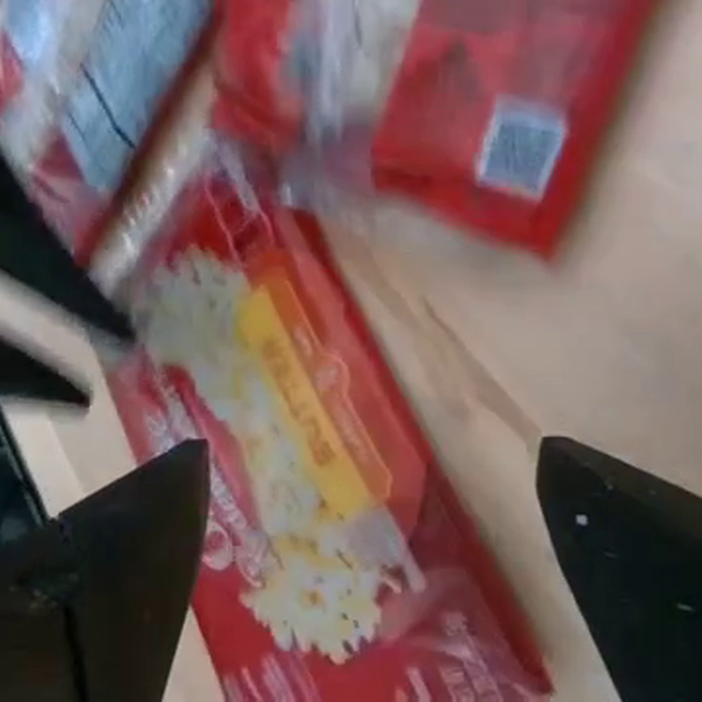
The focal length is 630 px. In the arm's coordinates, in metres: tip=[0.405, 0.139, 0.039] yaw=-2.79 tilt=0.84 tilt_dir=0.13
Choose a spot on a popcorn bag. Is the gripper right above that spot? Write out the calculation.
Popcorn bag: pixel (474, 86)
Spot straight below the gripper: (491, 417)
Gap right in the picture ≈ -0.003 m
Gap up in the picture ≈ 0.066 m
Picture right, in the arm's axes = (cos(yaw), sin(yaw)) = (cos(-2.79), sin(-2.79)) = (-0.939, -0.344)
Picture up, in the arm's axes = (-sin(yaw), cos(yaw)) = (0.344, -0.939)
Move = gap right × picture right + gap up × picture up = -0.003 × (-0.939, -0.344) + 0.066 × (0.344, -0.939) = (0.026, -0.061) m
Target = tip + move = (0.405, 0.139) + (0.026, -0.061) = (0.431, 0.078) m
Distance to move = √(0.026² + (-0.061)²) = 0.066 m
Lined up (within 0.02 m)? 0.066 ≥ 0.02, so no
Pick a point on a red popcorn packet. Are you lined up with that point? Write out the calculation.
Red popcorn packet: pixel (357, 607)
Spot straight below the gripper: (491, 417)
Gap right in the picture ≈ -0.029 m
Gap up in the picture ≈ -0.055 m
Picture right, in the arm's axes = (cos(yaw), sin(yaw)) = (cos(-2.79), sin(-2.79)) = (-0.939, -0.344)
Picture up, in the arm's axes = (-sin(yaw), cos(yaw)) = (0.344, -0.939)
Move = gap right × picture right + gap up × picture up = -0.029 × (-0.939, -0.344) + (-0.055) × (0.344, -0.939) = (0.008, 0.062) m
Target = tip + move = (0.405, 0.139) + (0.008, 0.062) = (0.413, 0.201) m
Distance to move = √(0.008² + 0.062²) = 0.063 m
Lined up (within 0.02 m)? 0.063 ≥ 0.02, so no
